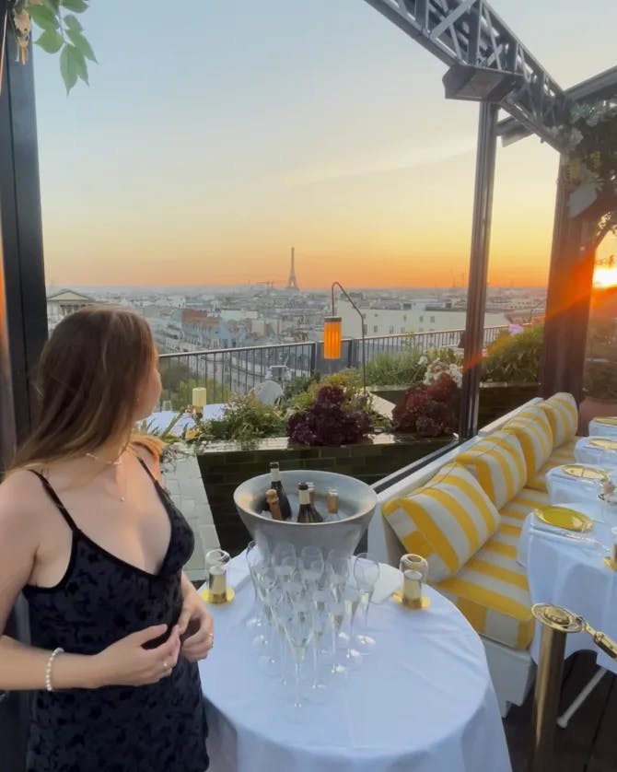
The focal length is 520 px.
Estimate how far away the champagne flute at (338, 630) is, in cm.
121.5
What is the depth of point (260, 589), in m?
1.355
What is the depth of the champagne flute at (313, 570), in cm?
128.6
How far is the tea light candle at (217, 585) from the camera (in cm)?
143.8
